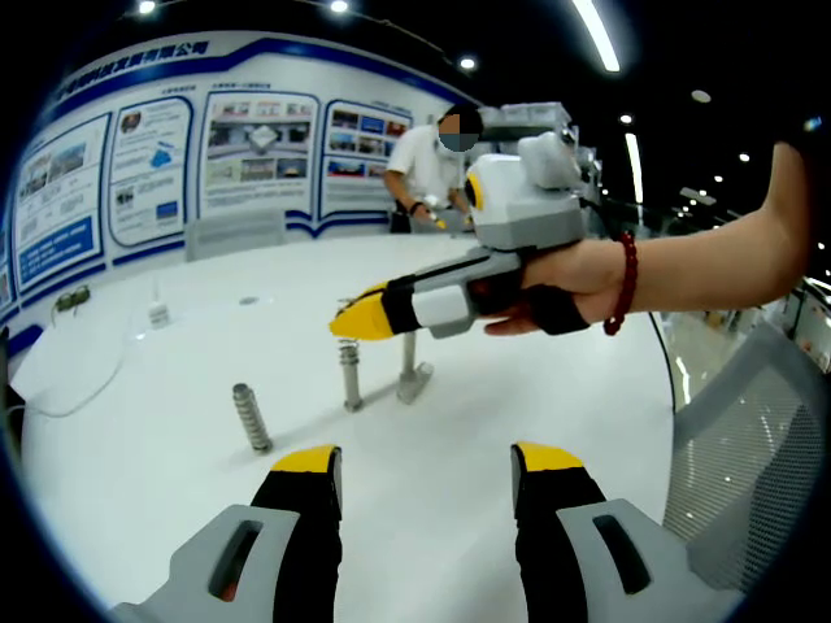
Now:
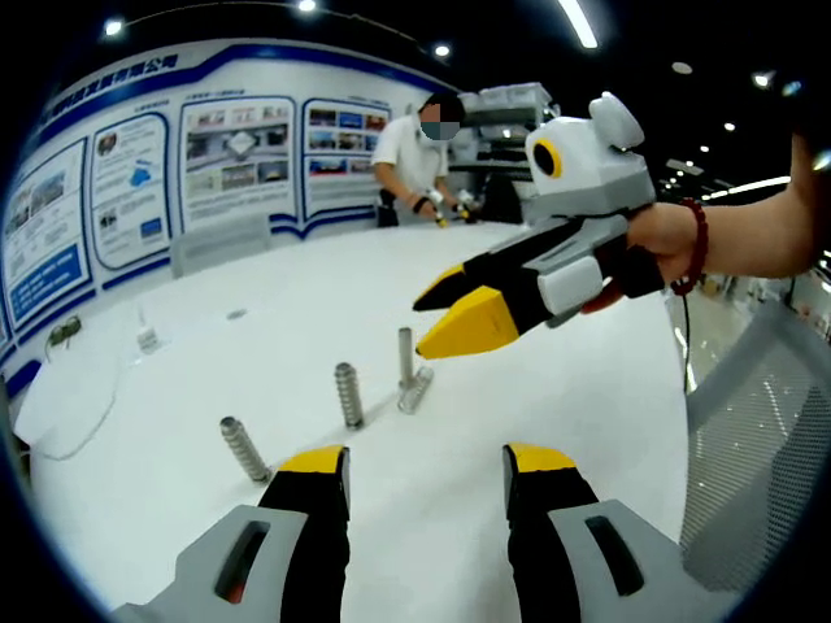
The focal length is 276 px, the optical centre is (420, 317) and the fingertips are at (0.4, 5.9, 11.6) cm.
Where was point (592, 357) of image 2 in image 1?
[584, 369]
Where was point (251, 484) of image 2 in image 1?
[252, 453]
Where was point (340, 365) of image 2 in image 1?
[346, 348]
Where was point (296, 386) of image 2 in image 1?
[302, 368]
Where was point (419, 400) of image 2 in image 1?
[418, 392]
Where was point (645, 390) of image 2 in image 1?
[632, 402]
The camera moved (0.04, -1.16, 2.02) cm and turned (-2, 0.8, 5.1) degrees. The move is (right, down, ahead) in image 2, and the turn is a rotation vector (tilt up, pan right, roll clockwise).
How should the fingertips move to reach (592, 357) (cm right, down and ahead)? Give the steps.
Match in image 1: (584, 369)
Lens distortion: significant, but it mostly cancels in the depth
Without the rotation = (584, 369) rotated by (2, -0.8, -5.1) degrees = (582, 344)
Disparity in y = 344 - 357 = -13 px
Pixels from centre = 344 - 317 = 27 px
Depth = (focal length * move down - pixels from centre * move ahead) / disparity = (276 * (-1.16) - 27 * 2.02) / (-13) = (-320.16 - 54.54) / (-13) = -374.7 / (-13) = 28.8 cm
Right of the camera: about 21.0 cm
Down from the camera: about 4.8 cm
From the fingertips = (right, down, depth) - fingertips = (21.0, 4.8, 28.8) - (0.4, 5.9, 11.6) = (20.6, -1.1, 17.2) cm
Between the fingers? no
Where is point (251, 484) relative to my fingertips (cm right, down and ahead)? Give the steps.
Match in image 1: (252, 453)
Lens distortion: too large to triangulate
Estimated depth: about 14.1 cm
Right of the camera: about -12.0 cm
Down from the camera: about 11.8 cm
From the fingertips = (right, down, depth) - fingertips = (-12.0, 11.8, 14.1) - (0.4, 5.9, 11.6) = (-12.4, 5.9, 2.5) cm
Between the fingers? no
